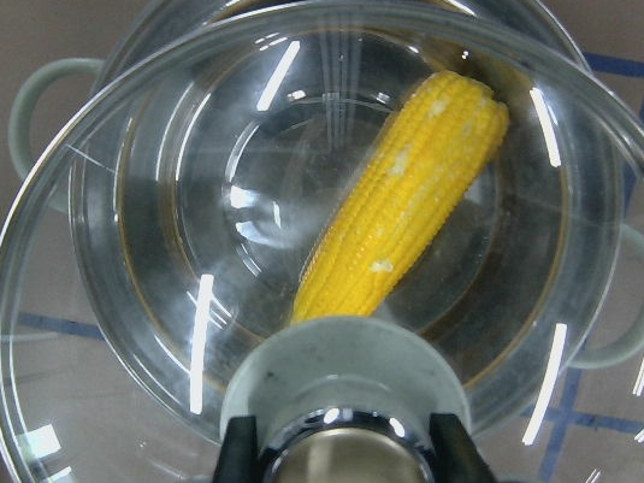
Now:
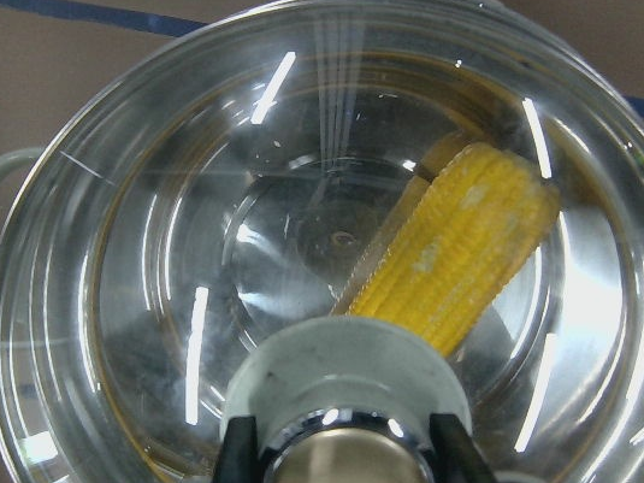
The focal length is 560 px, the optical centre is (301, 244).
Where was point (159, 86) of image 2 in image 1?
[179, 2]
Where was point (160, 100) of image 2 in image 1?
[179, 16]
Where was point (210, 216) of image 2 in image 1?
[214, 137]
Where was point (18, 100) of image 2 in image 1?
[42, 53]
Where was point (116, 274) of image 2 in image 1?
[137, 172]
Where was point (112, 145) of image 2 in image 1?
[139, 52]
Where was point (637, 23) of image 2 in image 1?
out of view
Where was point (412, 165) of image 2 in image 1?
[387, 98]
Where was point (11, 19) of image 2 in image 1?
out of view
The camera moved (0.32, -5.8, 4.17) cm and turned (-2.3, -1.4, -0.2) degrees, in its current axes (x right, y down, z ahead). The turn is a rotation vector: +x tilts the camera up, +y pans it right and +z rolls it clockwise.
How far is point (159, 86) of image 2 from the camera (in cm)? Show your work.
Same point in image 1: (179, 2)
Lens distortion: small
Without the rotation = (179, 2) rotated by (2.3, 1.4, 0.2) degrees = (192, -24)
Disparity in y = -24 - 86 = -110 px
Pixels from centre = -24 - 244 = -268 px
Depth = (focal length × move down - pixels from centre × move ahead) / disparity = (560 × (-5.8) - (-268) × 4.17) / (-110) = (-3248 - (-1117.56)) / (-110) = -2130.44 / (-110) = 19.4 cm
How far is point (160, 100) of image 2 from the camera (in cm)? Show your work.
Same point in image 1: (179, 16)
Lens distortion: small
Without the rotation = (179, 16) rotated by (2.3, 1.4, 0.2) degrees = (192, -10)
Disparity in y = -10 - 100 = -110 px
Pixels from centre = -10 - 244 = -254 px
Depth = (focal length × move down - pixels from centre × move ahead) / disparity = (560 × (-5.8) - (-254) × 4.17) / (-110) = (-3248 - (-1059.18)) / (-110) = -2188.82 / (-110) = 19.9 cm
